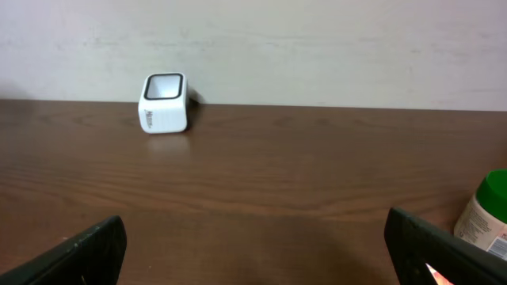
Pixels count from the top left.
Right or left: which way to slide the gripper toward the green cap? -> It's right for the green cap.
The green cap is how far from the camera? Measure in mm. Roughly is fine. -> Its depth is about 242 millimeters.
